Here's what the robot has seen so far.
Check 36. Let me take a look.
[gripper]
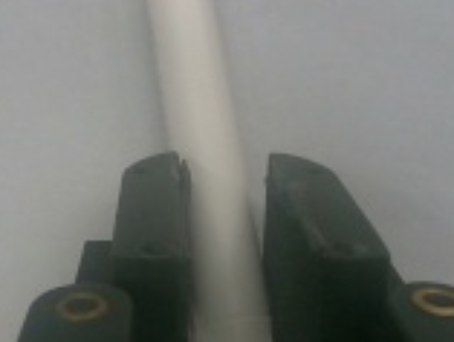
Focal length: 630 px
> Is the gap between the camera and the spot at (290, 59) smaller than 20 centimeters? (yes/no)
yes
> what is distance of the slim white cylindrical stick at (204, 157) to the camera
10.1 centimeters
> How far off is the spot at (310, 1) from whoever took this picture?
13.4 centimeters
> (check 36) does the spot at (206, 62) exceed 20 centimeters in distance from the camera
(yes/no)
no
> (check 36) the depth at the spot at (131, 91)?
12.2 centimeters
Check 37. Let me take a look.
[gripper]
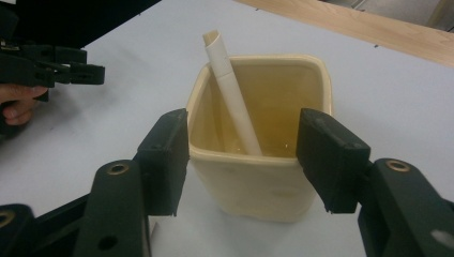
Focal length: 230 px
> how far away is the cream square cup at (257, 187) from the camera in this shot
13.5 centimeters
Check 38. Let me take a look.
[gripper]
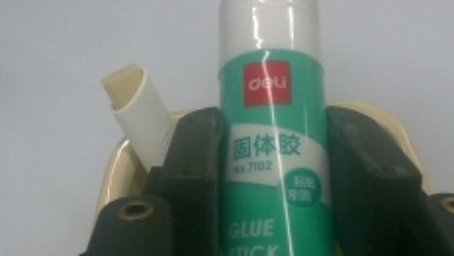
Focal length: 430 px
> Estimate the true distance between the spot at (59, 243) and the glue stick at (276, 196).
17.4 centimeters
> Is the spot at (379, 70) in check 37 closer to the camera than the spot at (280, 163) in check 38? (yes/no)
no
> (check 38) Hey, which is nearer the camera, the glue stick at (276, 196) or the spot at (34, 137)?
the glue stick at (276, 196)
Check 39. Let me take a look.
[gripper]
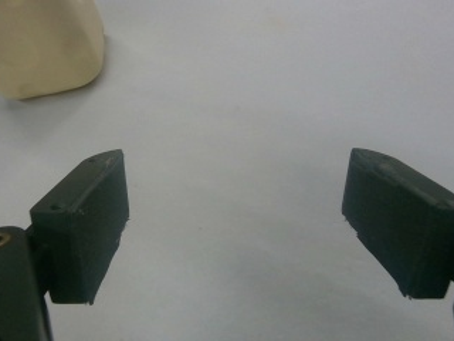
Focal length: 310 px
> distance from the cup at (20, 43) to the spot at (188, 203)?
14.2 centimeters
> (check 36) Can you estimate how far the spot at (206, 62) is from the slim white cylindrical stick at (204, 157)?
2.8 centimeters
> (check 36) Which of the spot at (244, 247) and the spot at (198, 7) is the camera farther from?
the spot at (198, 7)
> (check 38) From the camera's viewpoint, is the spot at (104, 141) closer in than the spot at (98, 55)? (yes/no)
yes
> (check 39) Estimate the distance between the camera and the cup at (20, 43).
18.1 centimeters
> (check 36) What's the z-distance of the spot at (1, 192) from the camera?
11.2 centimeters
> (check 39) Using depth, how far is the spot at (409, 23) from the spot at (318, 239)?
19.2 centimeters
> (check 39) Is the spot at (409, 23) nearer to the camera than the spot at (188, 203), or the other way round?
the spot at (188, 203)
